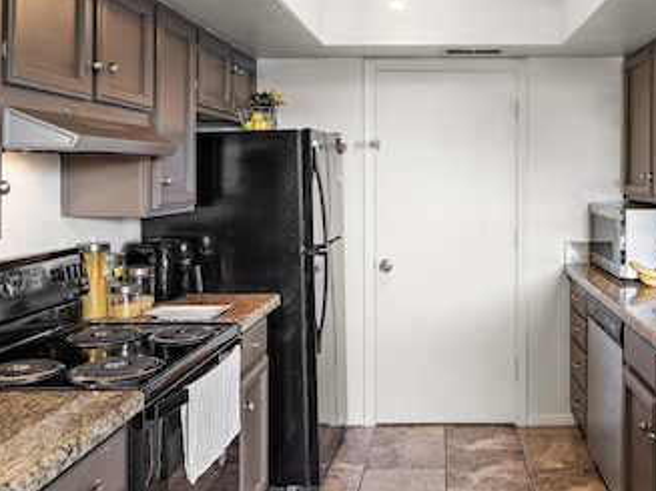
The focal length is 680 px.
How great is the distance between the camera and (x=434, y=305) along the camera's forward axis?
13.1 feet

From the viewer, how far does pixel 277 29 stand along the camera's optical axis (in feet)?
10.3

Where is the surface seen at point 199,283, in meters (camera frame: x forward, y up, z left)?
(3.28, -0.16, 0.57)

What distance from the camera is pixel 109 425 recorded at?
1.70 meters

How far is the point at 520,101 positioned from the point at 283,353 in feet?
6.36

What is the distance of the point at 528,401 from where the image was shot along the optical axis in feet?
12.9

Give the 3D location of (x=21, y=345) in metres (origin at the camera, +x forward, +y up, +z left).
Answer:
(2.36, -0.30, 0.94)

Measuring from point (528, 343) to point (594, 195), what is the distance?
953mm

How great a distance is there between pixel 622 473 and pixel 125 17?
2.57 metres

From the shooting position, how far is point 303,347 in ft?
10.6

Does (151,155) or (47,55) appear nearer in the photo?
(47,55)

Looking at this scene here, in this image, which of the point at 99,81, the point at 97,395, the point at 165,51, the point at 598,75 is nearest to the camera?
the point at 97,395

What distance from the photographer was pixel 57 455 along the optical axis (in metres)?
1.49

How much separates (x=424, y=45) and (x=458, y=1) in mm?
292

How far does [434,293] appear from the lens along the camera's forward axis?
399 cm

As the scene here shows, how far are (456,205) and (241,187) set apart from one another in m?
1.35

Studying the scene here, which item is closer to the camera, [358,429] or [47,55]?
[47,55]

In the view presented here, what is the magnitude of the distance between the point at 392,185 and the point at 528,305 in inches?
42.0

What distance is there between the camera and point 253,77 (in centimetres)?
393

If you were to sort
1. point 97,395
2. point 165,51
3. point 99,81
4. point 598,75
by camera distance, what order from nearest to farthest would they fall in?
1. point 97,395
2. point 99,81
3. point 165,51
4. point 598,75

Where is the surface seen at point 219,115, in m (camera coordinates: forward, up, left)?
(3.40, 0.64, 0.51)

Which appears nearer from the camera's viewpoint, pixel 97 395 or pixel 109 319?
pixel 97 395

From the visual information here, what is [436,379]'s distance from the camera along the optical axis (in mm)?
4036
